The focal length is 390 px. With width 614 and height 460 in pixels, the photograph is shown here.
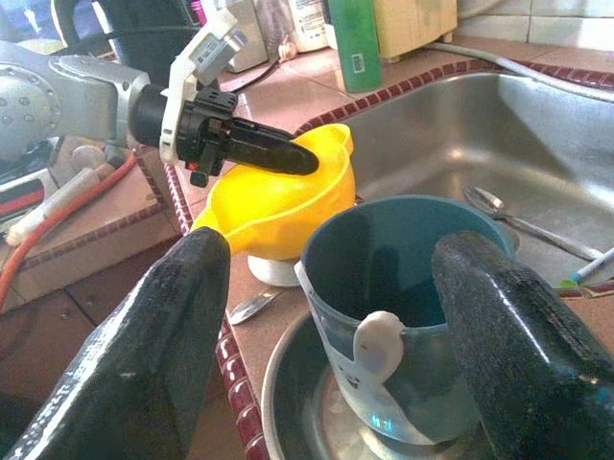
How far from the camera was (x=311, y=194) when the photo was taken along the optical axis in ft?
1.024

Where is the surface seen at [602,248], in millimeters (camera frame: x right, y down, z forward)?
(334, 25, 434)

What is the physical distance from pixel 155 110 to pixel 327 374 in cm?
21.5

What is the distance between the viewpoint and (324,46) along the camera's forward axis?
2.841 ft

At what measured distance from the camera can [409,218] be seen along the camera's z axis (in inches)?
7.48

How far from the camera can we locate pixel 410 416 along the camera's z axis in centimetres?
15.2

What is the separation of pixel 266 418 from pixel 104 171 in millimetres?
808

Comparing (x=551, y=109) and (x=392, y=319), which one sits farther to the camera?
(x=551, y=109)

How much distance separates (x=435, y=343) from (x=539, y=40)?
614 millimetres

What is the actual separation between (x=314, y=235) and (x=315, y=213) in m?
0.070

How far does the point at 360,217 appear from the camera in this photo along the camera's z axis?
0.192m

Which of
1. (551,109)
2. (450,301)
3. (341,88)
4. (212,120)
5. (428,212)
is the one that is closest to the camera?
(450,301)

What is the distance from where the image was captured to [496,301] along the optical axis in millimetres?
70

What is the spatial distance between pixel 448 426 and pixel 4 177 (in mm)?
923

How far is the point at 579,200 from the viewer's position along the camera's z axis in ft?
1.613

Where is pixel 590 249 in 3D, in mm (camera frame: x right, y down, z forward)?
(322, 26, 437)

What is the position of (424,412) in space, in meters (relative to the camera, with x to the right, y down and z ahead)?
(0.045, 0.072, 0.149)

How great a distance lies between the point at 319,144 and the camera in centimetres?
32.0

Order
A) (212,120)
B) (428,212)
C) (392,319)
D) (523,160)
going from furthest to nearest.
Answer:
(523,160) → (212,120) → (428,212) → (392,319)

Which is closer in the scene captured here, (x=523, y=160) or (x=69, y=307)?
(x=523, y=160)

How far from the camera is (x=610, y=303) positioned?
21.7cm

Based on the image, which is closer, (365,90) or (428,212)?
(428,212)

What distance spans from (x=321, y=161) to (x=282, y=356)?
0.163 meters
